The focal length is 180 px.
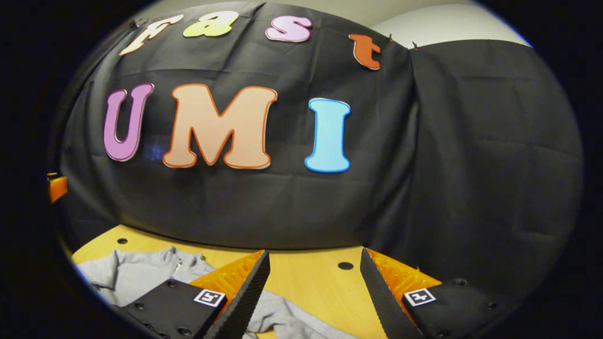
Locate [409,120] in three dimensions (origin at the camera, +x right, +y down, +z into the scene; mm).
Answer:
(537, -291, 767)

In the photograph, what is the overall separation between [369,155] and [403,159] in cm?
19.4

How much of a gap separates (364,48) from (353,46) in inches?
2.84

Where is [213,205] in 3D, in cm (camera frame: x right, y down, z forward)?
(-30.9, 13.7, 56.0)

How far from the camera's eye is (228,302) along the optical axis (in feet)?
0.205

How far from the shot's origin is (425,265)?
56.3cm

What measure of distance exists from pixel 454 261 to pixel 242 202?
0.886 m

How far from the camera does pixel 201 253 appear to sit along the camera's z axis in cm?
49.8

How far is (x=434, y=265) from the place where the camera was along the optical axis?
520mm

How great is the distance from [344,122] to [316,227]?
0.467 meters

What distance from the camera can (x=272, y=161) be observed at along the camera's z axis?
60.0cm

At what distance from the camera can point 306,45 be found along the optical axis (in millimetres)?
627

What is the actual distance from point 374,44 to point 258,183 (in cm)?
107.3

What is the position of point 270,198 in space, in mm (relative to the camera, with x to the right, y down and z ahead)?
(-107, 112, 599)

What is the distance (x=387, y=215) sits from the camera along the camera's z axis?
690 millimetres

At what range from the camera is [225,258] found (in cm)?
51.6

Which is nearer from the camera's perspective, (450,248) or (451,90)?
(450,248)

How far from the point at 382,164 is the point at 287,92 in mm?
492

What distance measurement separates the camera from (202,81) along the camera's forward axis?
501mm

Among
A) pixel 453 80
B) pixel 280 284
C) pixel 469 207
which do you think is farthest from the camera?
pixel 453 80

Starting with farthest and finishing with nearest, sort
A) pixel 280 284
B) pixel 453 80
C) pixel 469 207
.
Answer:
pixel 453 80 → pixel 469 207 → pixel 280 284

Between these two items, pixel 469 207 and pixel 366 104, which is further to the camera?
pixel 366 104

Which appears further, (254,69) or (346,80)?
(346,80)
